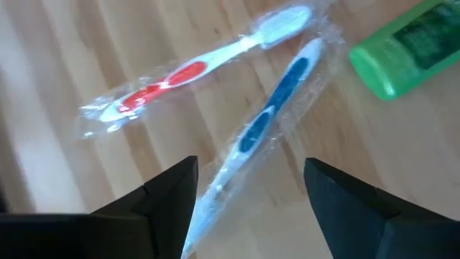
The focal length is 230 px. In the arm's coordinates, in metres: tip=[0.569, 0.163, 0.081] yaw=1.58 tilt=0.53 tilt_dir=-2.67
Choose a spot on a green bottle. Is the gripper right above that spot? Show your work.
Green bottle: pixel (406, 43)
Where the gripper would land: (264, 168)
Offset right in the picture: about 0.078 m
Offset up in the picture: about 0.065 m
Picture right, in the arm's axes = (cos(yaw), sin(yaw)) = (cos(1.58), sin(1.58)) = (-0.009, 1.000)
Picture up, in the arm's axes = (-sin(yaw), cos(yaw)) = (-1.000, -0.009)
Move = offset right * picture right + offset up * picture up = 0.078 * (-0.009, 1.000) + 0.065 * (-1.000, -0.009) = (-0.066, 0.077) m
Target = tip + move = (0.569, 0.163) + (-0.066, 0.077) = (0.503, 0.240) m
Distance to move = sqrt((-0.066)^2 + 0.077^2) = 0.101 m
Lined up (within 0.02 m)? 0.101 >= 0.02, so no
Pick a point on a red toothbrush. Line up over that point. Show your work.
Red toothbrush: pixel (180, 75)
Where the gripper would land: (264, 168)
Offset right in the picture: about -0.052 m
Offset up in the picture: about 0.062 m
Picture right, in the arm's axes = (cos(yaw), sin(yaw)) = (cos(1.58), sin(1.58)) = (-0.009, 1.000)
Picture up, in the arm's axes = (-sin(yaw), cos(yaw)) = (-1.000, -0.009)
Move = offset right * picture right + offset up * picture up = -0.052 * (-0.009, 1.000) + 0.062 * (-1.000, -0.009) = (-0.062, -0.053) m
Target = tip + move = (0.569, 0.163) + (-0.062, -0.053) = (0.507, 0.110) m
Distance to move = sqrt((-0.062)^2 + (-0.053)^2) = 0.082 m
Lined up to begin with (within 0.02 m)? 0.082 >= 0.02, so no
